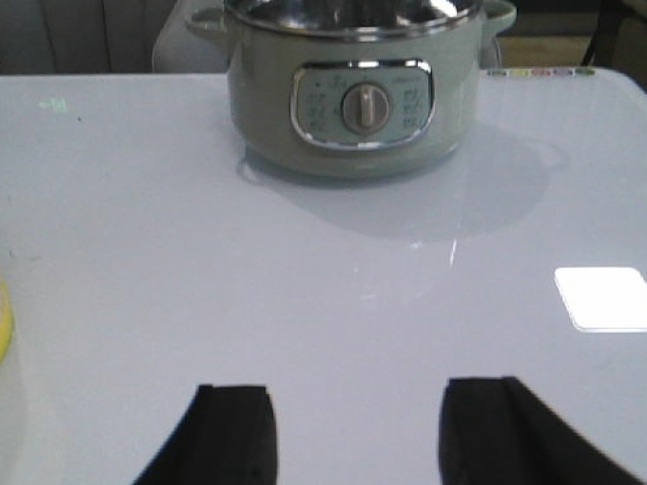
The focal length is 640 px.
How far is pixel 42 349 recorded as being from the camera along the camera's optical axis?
1.423 ft

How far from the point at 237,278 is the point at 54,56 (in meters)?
1.23

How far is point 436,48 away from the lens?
0.53 meters

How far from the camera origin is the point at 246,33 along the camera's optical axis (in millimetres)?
546

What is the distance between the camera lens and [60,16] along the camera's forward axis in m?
1.45

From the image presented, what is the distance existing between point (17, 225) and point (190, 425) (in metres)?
0.52

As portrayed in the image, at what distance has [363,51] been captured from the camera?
512 mm

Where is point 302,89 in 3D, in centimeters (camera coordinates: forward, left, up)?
(53.0, 1.7, 12.6)

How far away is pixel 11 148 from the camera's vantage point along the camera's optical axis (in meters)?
0.68

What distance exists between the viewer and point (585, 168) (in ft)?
2.04

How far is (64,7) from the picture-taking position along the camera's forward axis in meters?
1.45

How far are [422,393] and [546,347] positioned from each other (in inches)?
3.67

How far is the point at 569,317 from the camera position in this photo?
0.43 metres

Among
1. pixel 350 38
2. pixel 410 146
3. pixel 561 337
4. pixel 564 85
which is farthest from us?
pixel 564 85

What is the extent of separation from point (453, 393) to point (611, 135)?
2.137ft

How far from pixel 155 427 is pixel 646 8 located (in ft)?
4.87

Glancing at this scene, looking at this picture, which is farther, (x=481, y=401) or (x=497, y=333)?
(x=497, y=333)

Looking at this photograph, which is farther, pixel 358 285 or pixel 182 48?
pixel 182 48

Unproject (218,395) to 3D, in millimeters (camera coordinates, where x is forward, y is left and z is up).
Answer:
(109, 18, -26)

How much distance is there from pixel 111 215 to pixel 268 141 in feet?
0.50

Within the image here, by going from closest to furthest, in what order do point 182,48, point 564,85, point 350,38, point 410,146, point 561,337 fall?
point 561,337
point 350,38
point 410,146
point 564,85
point 182,48

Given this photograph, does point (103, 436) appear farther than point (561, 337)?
No

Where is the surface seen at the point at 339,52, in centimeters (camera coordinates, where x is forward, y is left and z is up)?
(51.3, -1.3, 15.1)
